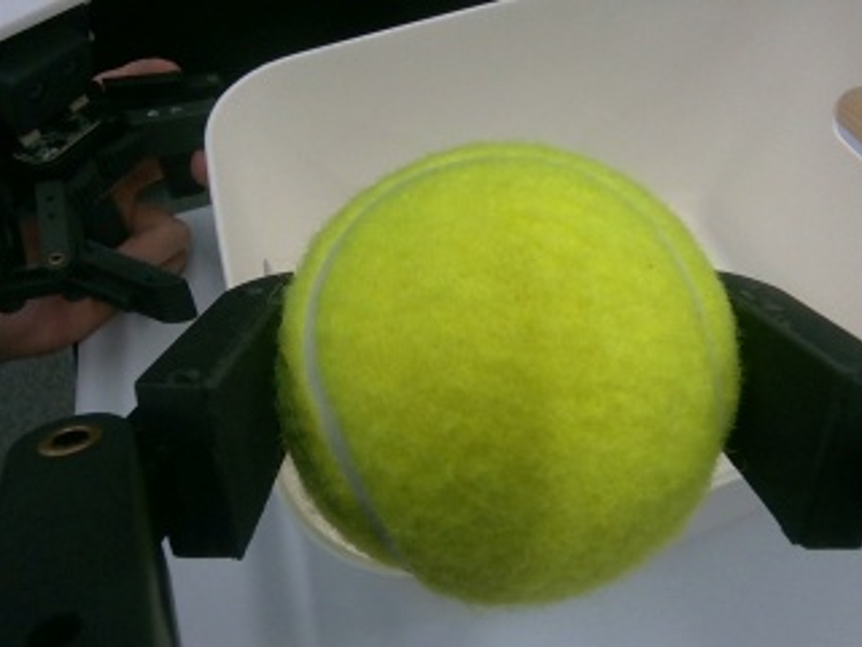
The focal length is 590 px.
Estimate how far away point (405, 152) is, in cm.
25.5
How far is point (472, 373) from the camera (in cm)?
7.2
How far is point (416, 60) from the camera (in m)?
0.23
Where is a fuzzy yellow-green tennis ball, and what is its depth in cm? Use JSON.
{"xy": [507, 370], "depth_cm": 7.2}
